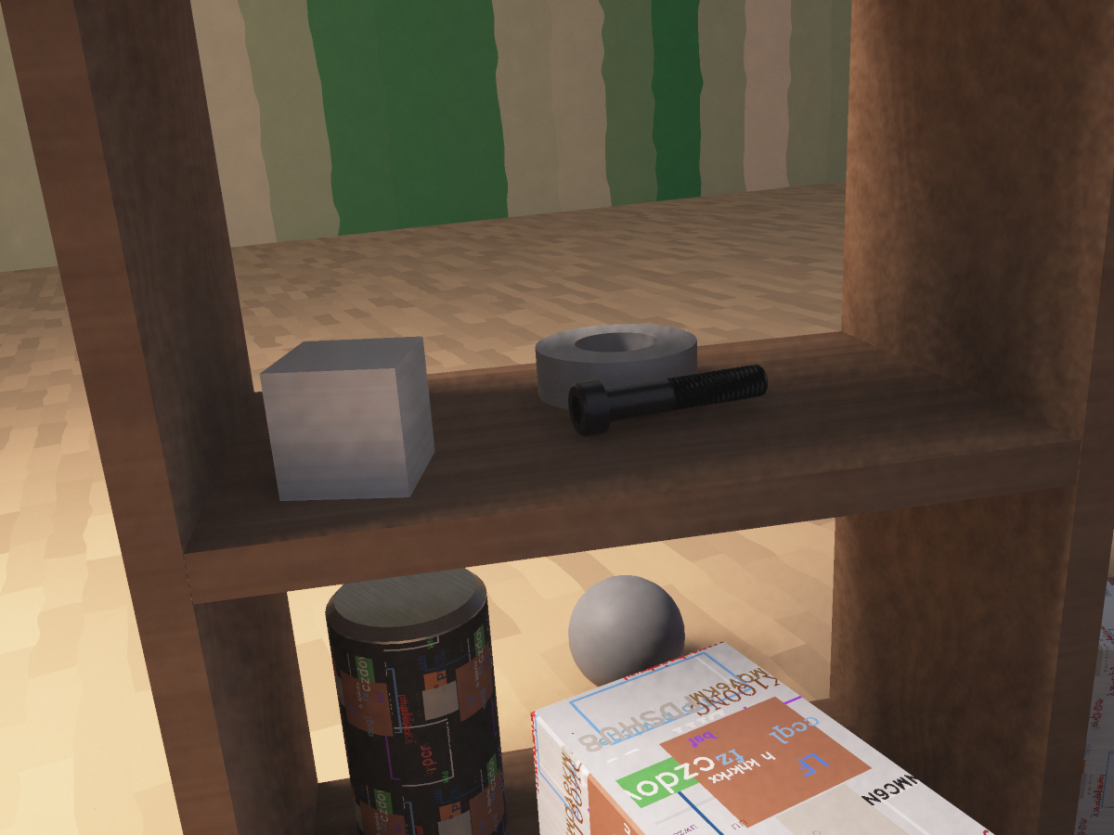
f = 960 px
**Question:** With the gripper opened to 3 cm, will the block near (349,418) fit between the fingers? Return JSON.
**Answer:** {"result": false}

